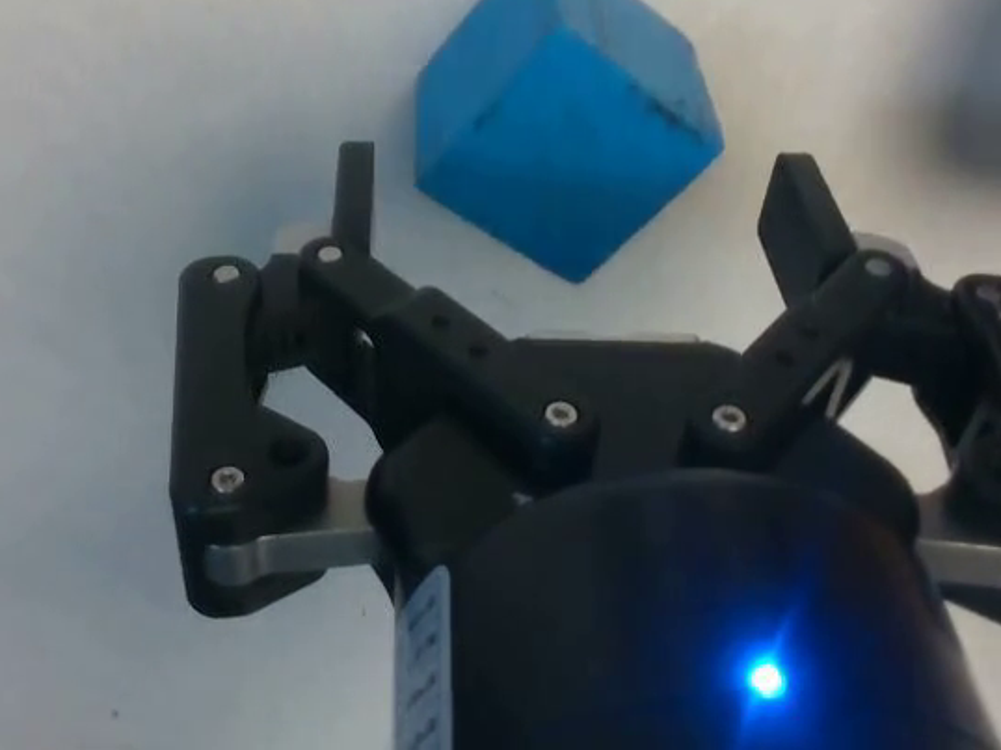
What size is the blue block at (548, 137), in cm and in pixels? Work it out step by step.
Actual size ≈ 6.8 cm
Endpoints: (477, 225), (651, 11)
Apparent size = √((651 − 477)² + (225 − 11)²) = 276 px
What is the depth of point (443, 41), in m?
0.286
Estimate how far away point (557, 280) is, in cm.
33.5
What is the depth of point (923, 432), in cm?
37.5
